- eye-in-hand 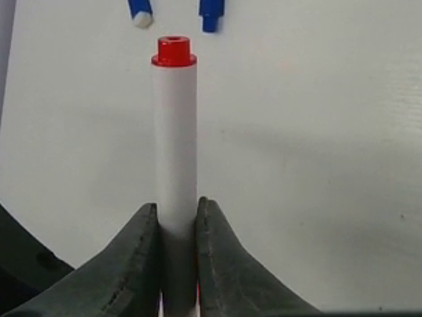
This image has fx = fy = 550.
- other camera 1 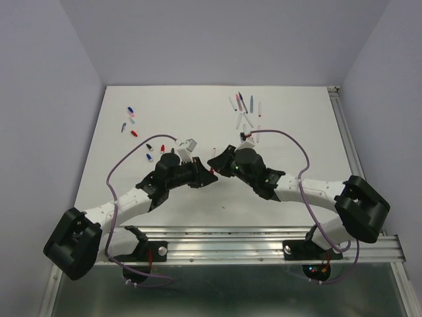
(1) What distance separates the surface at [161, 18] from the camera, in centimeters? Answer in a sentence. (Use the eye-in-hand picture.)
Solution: The surface at [161, 18] has a depth from the camera of 40.0 cm.
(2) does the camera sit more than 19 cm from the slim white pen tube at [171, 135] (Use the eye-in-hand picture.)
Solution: No
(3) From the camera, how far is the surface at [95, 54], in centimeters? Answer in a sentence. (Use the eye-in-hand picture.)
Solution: The surface at [95, 54] lies at roughly 47.0 cm from the camera.
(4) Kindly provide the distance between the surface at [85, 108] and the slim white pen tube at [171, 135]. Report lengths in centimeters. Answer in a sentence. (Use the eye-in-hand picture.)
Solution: As the crow flies, the surface at [85, 108] to the slim white pen tube at [171, 135] is 37.2 cm.
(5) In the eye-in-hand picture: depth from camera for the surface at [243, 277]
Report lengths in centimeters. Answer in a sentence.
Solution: The distance from the camera to the surface at [243, 277] comes out to 9.2 cm.
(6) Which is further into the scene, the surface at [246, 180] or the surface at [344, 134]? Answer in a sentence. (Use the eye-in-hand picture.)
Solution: Of the surface at [246, 180] and the surface at [344, 134], the camera is farther from the surface at [246, 180].
